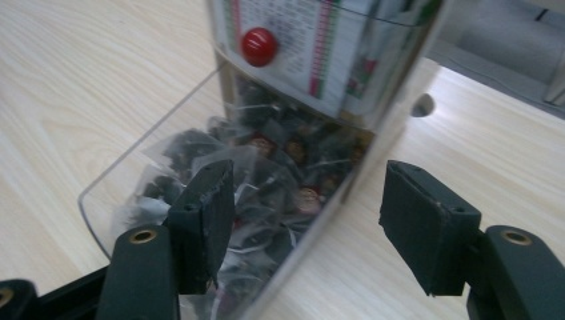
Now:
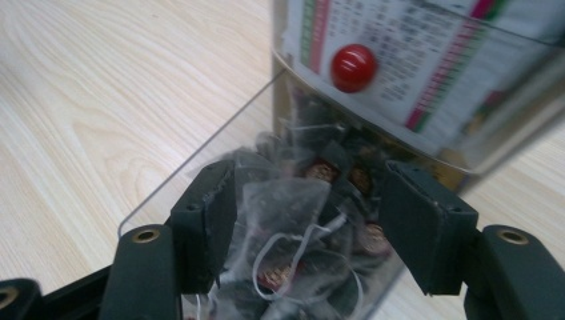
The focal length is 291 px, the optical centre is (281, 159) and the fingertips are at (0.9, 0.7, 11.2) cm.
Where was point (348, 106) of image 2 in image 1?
[266, 80]
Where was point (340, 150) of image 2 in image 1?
[278, 127]
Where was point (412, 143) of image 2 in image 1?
[318, 108]
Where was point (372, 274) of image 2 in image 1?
[306, 230]
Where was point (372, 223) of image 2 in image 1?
[306, 187]
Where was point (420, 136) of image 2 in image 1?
[322, 102]
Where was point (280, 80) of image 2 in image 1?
[224, 70]
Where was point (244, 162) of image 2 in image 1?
[192, 139]
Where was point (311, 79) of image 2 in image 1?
[239, 62]
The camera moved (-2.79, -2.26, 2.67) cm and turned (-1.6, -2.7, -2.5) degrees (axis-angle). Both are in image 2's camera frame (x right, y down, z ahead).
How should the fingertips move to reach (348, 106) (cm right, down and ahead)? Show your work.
In image 1: (266, 80)
Lens distortion: small
Corrected for the turn = (266, 80) rotated by (1.6, 2.7, 2.5) degrees = (283, 71)
Parallax in x = 283 - 348 = -65 px
Pixels from centre = 283 - 281 = 2 px
Depth = (focal length × move right - pixels from centre × move ahead) / parallax = (291 × (-2.79) - 2 × 2.67) / (-65) = (-811.89 - 5.34) / (-65) = -817.23 / (-65) = 12.6 cm
Right of the camera = (x - centre x) × depth / focal length = (348 - 281) × 12.6 / 291 = 2.9 cm
Down from the camera = (y - centre y) × depth / focal length = (106 - 159) × 12.6 / 291 = -2.3 cm
Offset = (right, down, depth) - fingertips = (2.9, -2.3, 12.6) - (0.9, 0.7, 11.2) = (2.0, -3.0, 1.4) cm
Between the fingers? no
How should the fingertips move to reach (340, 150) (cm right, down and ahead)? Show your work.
In image 1: (278, 127)
Lens distortion: small
Corrected for the turn = (278, 127) rotated by (1.6, 2.7, 2.5) degrees = (293, 119)
Parallax in x = 293 - 340 = -47 px
Pixels from centre = 293 - 281 = 12 px
Depth = (focal length × move right - pixels from centre × move ahead) / parallax = (291 × (-2.79) - 12 × 2.67) / (-47) = (-811.89 - 32.04) / (-47) = -843.93 / (-47) = 18.0 cm
Right of the camera = (x - centre x) × depth / focal length = (340 - 281) × 18.0 / 291 = 3.6 cm
Down from the camera = (y - centre y) × depth / focal length = (150 - 159) × 18.0 / 291 = -0.6 cm
Offset = (right, down, depth) - fingertips = (3.6, -0.6, 18.0) - (0.9, 0.7, 11.2) = (2.7, -1.3, 6.8) cm
Between the fingers? no
